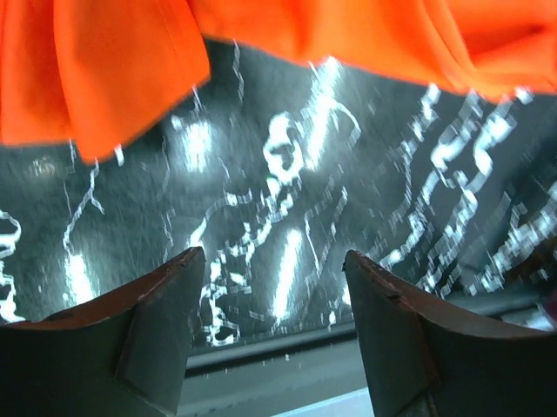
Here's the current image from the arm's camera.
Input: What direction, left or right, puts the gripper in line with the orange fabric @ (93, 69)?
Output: left
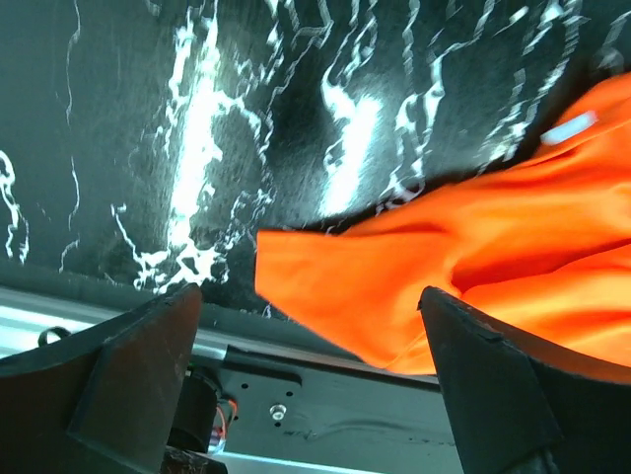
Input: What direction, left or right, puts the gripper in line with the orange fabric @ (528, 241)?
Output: right
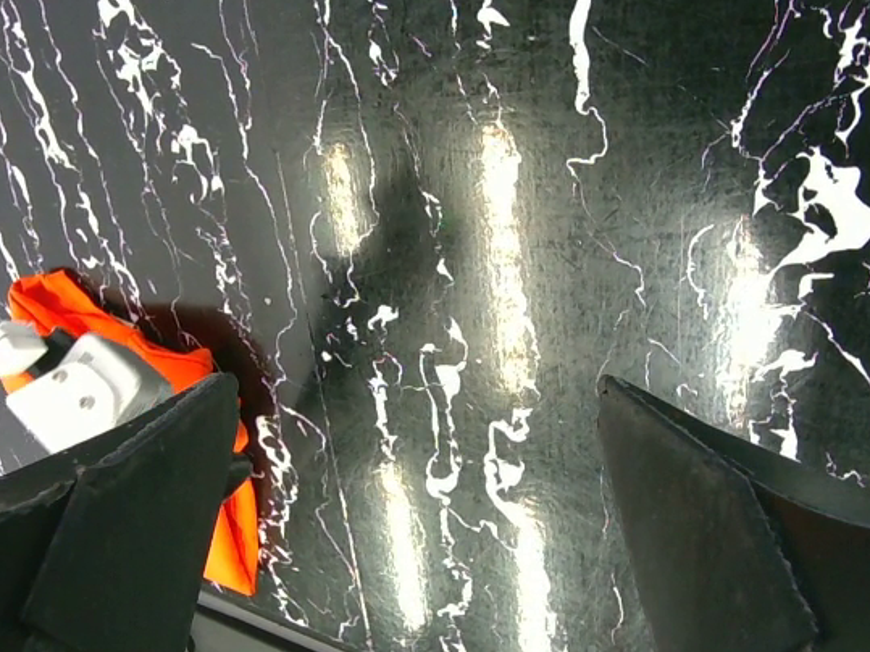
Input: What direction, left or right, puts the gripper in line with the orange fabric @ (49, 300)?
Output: left
